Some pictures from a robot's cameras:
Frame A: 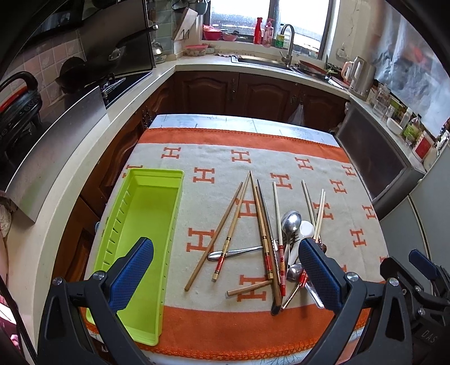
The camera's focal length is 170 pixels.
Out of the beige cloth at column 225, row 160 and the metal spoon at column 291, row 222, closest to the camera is the metal spoon.
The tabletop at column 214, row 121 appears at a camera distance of 524mm.
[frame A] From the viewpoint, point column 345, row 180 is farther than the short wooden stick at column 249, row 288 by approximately 170mm.
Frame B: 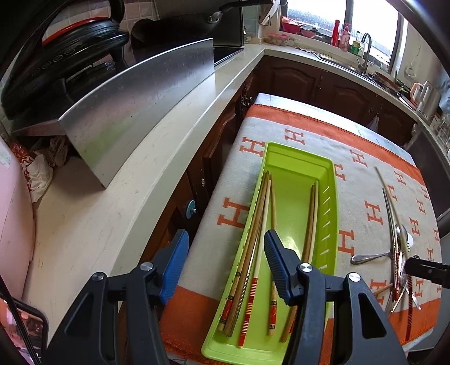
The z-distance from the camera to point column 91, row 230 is 122mm.
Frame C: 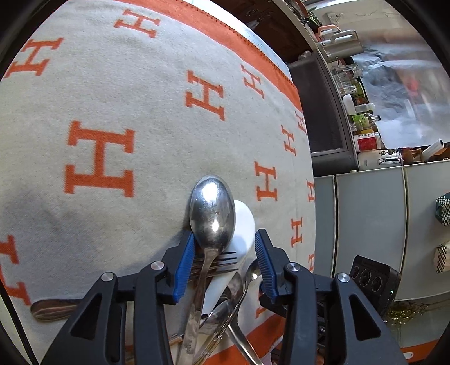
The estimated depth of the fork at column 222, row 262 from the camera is 122mm.
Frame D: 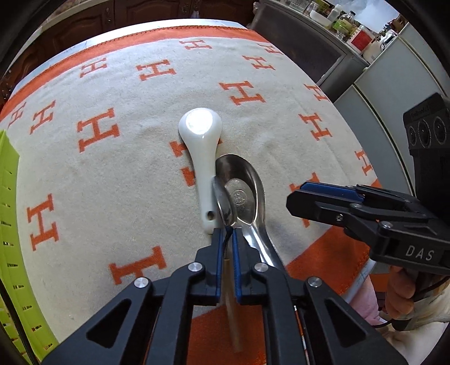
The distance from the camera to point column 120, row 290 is 97mm.
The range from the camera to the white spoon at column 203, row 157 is 134mm.
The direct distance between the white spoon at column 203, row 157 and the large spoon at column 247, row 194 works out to 46mm.
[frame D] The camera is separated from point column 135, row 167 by 130mm.
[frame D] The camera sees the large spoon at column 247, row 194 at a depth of 138mm.
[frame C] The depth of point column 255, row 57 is 232mm.
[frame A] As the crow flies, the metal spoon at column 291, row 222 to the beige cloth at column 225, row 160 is 208mm.
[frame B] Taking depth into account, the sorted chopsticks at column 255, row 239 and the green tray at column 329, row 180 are 149mm apart.
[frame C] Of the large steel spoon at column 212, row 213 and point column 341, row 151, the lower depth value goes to the large steel spoon at column 212, row 213.
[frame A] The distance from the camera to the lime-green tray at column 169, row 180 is 329mm.
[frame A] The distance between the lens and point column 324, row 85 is 760mm.
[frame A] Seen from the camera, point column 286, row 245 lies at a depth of 277mm.
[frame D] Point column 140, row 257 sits 110mm from the camera.
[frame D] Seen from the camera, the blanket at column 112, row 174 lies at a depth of 123mm.
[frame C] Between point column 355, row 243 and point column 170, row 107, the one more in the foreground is point column 170, row 107.
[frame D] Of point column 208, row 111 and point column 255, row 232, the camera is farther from point column 208, row 111.
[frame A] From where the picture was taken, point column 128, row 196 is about 305mm away.
